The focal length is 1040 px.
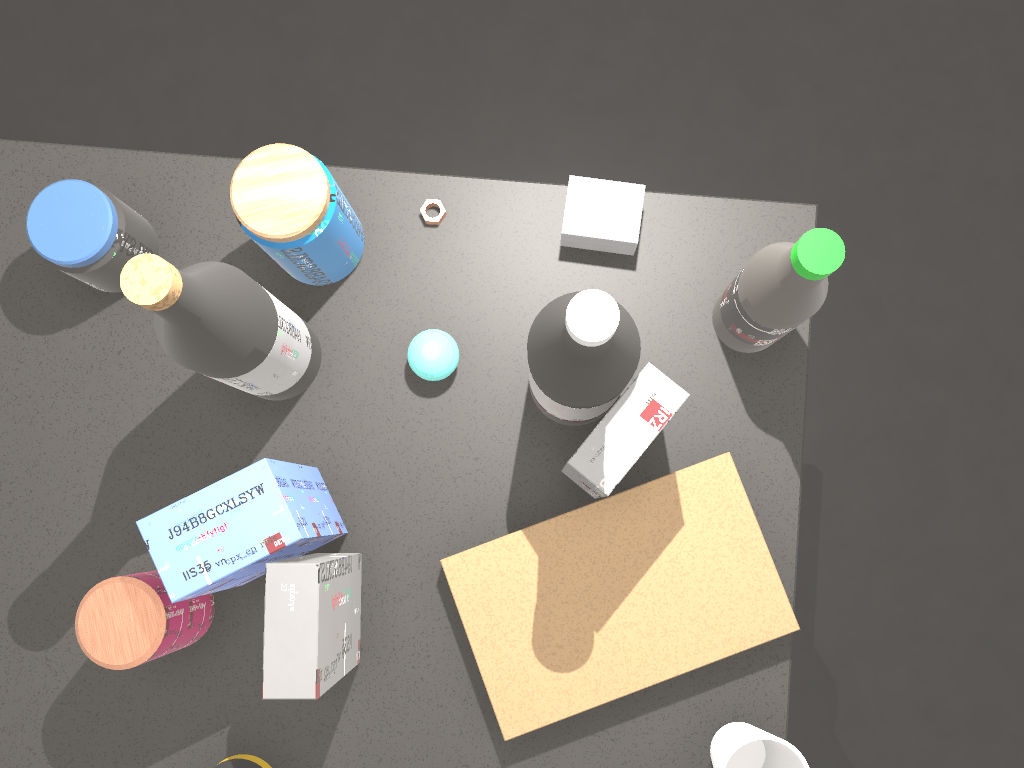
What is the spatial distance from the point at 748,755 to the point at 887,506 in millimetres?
939

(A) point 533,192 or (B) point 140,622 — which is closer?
(B) point 140,622

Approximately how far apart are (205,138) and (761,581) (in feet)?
4.34

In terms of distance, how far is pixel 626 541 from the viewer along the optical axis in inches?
32.81

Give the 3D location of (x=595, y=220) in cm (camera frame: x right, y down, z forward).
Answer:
(6.8, -13.4, 85.5)

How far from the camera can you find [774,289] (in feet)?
2.35

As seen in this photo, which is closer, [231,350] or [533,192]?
[231,350]

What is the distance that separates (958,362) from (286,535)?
1.34 metres

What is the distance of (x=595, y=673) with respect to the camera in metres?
0.82

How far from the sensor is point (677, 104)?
1.76 meters

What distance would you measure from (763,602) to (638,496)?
0.420ft

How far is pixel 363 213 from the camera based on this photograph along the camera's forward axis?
904 millimetres

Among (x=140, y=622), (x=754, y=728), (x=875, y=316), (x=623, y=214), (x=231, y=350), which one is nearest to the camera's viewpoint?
(x=231, y=350)

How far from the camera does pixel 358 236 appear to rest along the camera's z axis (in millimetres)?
866

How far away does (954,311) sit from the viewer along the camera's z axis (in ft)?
5.61

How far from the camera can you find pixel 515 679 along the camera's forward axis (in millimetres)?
823

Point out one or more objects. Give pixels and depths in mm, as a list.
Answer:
- jar [297,213]: 749 mm

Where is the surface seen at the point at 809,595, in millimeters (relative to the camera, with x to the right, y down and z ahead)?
(473, 337, 1663)
